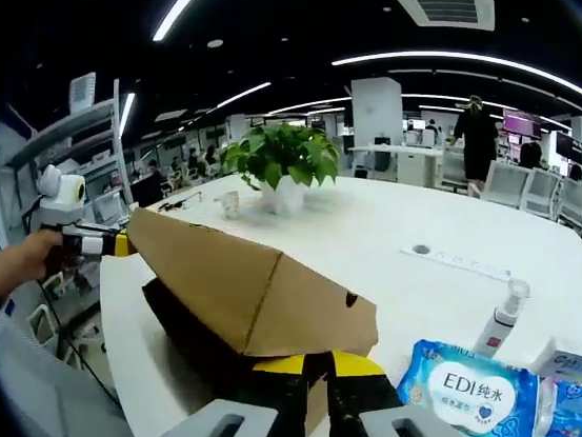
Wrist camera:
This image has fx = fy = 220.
Of the blue wipes pack near [476, 396] and the spot at [397, 113], the one with the larger depth is the spot at [397, 113].
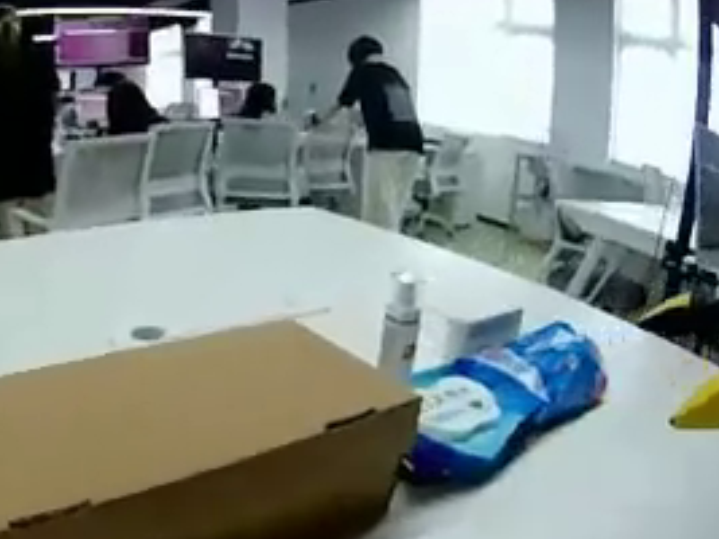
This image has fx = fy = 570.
Of the small pump bottle near [399, 324] and the brown cardboard shoe box near [160, 472], the one with the larger depth is the small pump bottle.
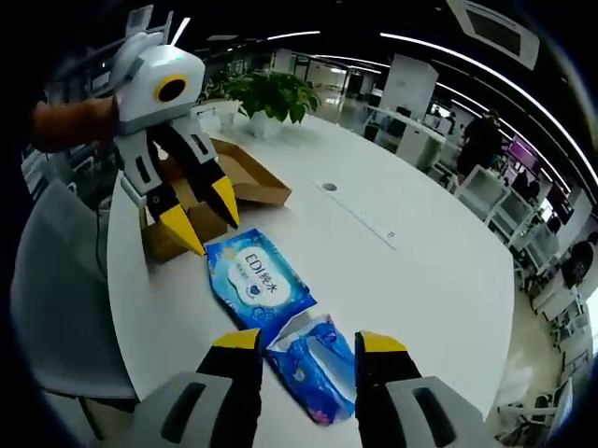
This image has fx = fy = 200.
Of the round white table near [411, 280] and the spot at [301, 99], the one with the larger depth is the spot at [301, 99].
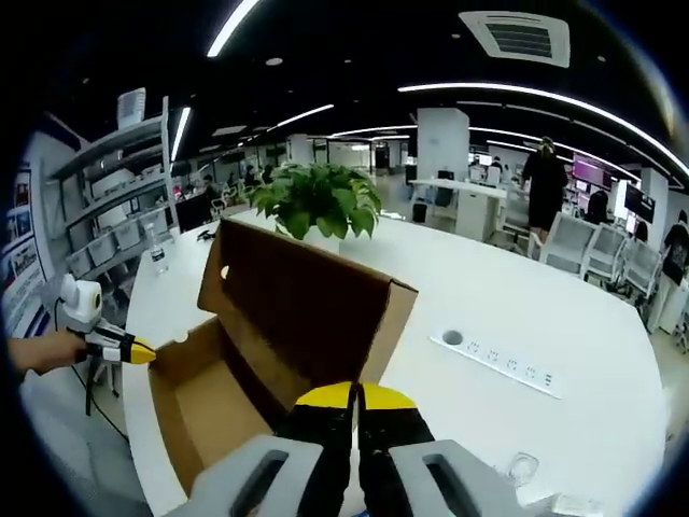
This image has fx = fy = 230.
Of the socket strip near [501, 359] and the tabletop near [538, 323], the one with the larger depth is the tabletop.
